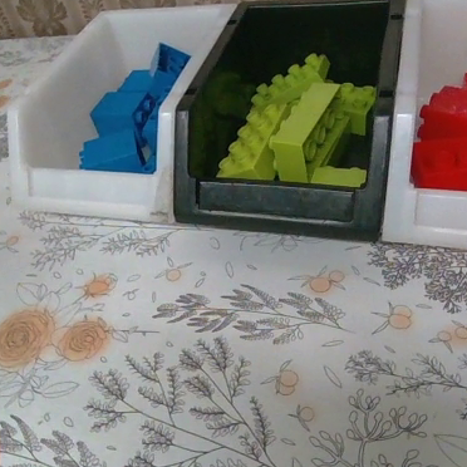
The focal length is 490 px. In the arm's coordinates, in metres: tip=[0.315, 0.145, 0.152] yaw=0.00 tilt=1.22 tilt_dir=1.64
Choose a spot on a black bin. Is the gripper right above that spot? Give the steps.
Black bin: at (269, 207)
Where the gripper would land: below the picture
Gap right in the picture ≈ 0.003 m
Gap up in the picture ≈ 0.170 m
Picture right, in the arm's axes = (cos(yaw), sin(yaw)) = (cos(0.00), sin(0.00)) = (1.000, 0.000)
Picture up, in the arm's axes = (-sin(yaw), cos(yaw)) = (0.000, 1.000)
Move = gap right × picture right + gap up × picture up = 0.003 × (1.000, 0.000) + 0.170 × (0.000, 1.000) = (0.003, 0.170) m
Target = tip + move = (0.315, 0.145) + (0.003, 0.170) = (0.318, 0.315) m
Length of the move = √(0.003² + 0.170²) = 0.170 m
Lined up (within 0.02 m)? 0.170 ≥ 0.02, so no
